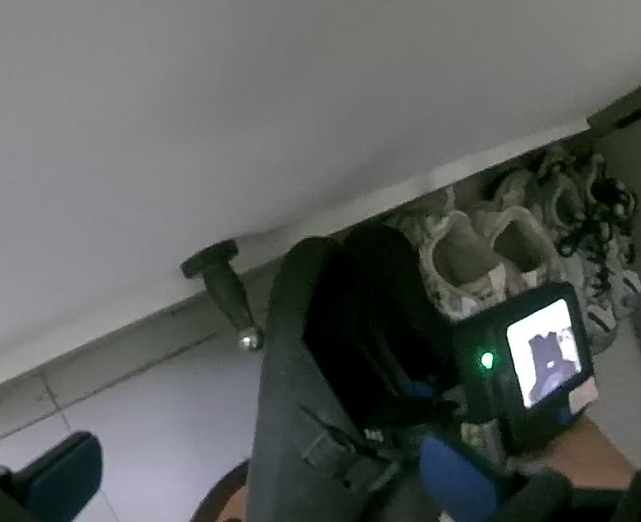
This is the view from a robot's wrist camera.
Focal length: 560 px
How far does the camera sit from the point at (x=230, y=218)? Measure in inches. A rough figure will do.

about 13 inches

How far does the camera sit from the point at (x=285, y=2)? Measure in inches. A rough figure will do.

about 6 inches

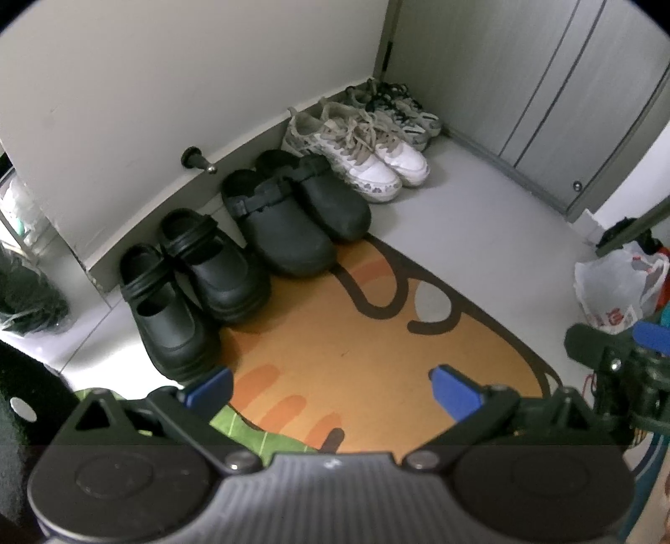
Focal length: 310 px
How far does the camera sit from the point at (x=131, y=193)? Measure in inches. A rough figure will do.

about 16 inches

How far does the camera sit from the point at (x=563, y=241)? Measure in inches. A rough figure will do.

about 26 inches

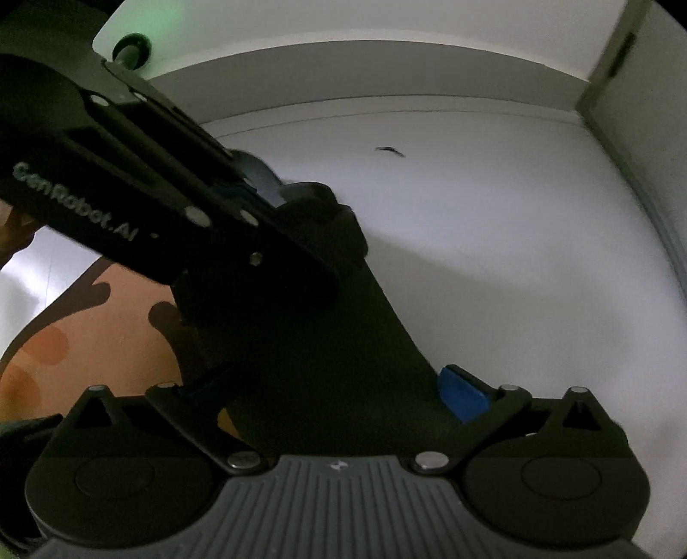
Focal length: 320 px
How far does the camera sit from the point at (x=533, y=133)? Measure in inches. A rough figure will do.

about 14 inches

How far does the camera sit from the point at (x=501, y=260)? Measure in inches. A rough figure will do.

about 10 inches

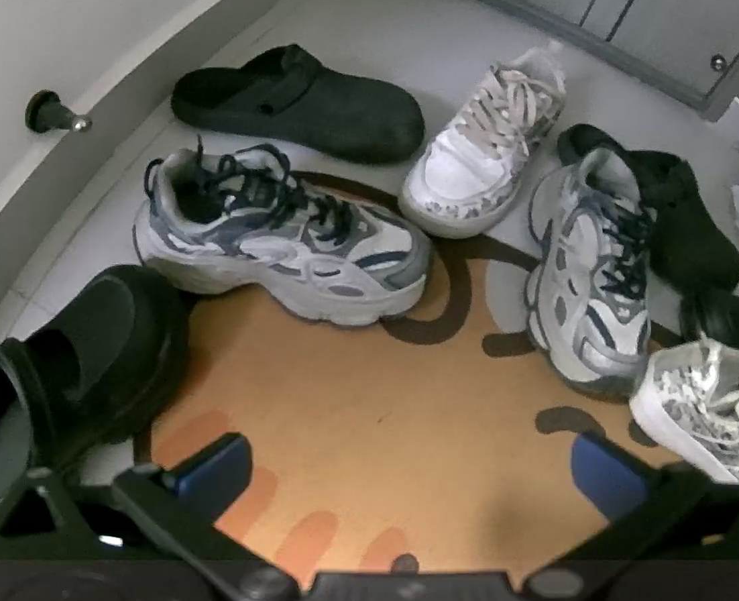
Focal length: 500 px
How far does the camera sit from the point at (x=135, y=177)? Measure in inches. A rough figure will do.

about 19 inches

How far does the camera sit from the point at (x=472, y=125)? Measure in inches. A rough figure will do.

about 19 inches

